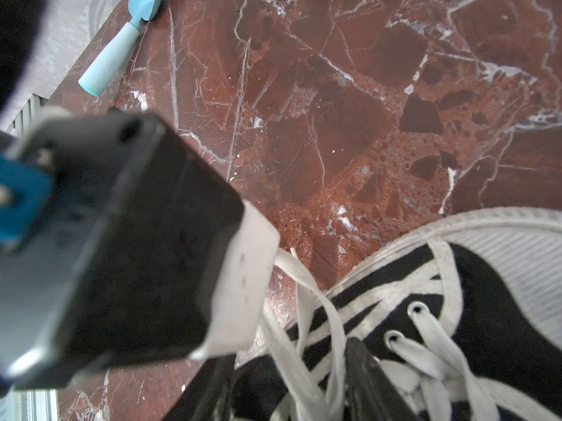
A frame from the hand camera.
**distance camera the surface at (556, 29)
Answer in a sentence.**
The surface at (556, 29) has a depth from the camera of 13.0 cm.

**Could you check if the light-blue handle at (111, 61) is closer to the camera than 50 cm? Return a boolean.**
true

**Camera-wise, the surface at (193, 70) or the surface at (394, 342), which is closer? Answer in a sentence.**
Comparing the surface at (193, 70) with the surface at (394, 342), the nearer to the camera is the surface at (394, 342).

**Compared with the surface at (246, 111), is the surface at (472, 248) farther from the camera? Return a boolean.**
false

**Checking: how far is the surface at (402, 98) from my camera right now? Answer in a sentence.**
The picture puts the surface at (402, 98) at a depth of 16.1 cm.

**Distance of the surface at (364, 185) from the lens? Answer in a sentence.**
In camera coordinates, the surface at (364, 185) has a depth of 16.1 cm.

